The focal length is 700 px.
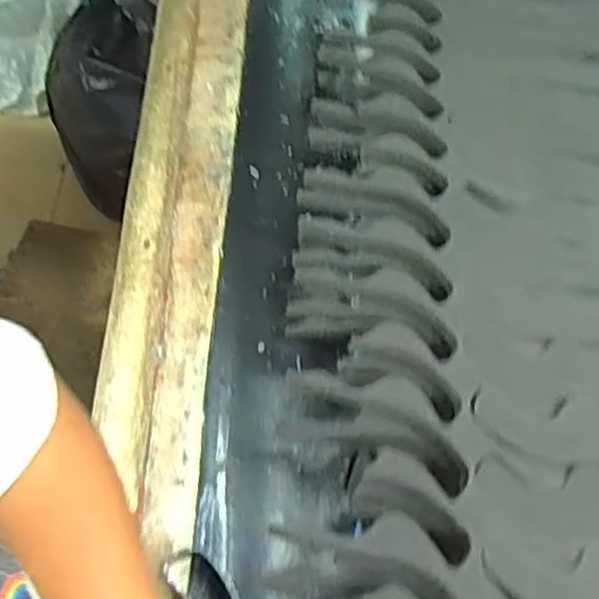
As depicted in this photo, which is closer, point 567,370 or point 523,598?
point 523,598

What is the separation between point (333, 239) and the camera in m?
0.603

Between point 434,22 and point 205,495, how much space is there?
1.834ft

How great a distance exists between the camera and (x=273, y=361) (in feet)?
2.007

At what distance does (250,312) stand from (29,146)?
1361mm

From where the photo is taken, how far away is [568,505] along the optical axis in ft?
1.583

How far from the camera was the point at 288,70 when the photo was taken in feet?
2.737

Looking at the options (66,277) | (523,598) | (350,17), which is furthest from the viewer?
(66,277)

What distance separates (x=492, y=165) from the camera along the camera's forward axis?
65.0 centimetres

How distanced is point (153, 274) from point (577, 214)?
15.02 inches

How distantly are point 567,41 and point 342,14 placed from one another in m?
0.281

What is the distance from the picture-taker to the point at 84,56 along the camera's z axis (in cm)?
150.1

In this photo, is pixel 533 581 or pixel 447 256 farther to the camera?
pixel 447 256

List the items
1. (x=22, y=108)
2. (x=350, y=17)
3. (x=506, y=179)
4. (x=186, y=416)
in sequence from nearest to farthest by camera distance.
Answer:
1. (x=186, y=416)
2. (x=506, y=179)
3. (x=350, y=17)
4. (x=22, y=108)

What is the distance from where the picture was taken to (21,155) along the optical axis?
5.742 ft

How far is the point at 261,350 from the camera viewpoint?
614mm

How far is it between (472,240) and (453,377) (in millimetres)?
140

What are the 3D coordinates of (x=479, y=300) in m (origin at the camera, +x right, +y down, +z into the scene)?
(0.146, 0.000, 0.567)

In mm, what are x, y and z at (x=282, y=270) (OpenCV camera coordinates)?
(-17, -28, 669)

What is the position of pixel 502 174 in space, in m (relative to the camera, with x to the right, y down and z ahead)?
(0.187, -0.116, 0.644)

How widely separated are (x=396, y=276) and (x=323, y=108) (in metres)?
0.220

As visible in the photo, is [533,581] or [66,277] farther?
[66,277]

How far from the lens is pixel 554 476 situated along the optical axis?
495mm
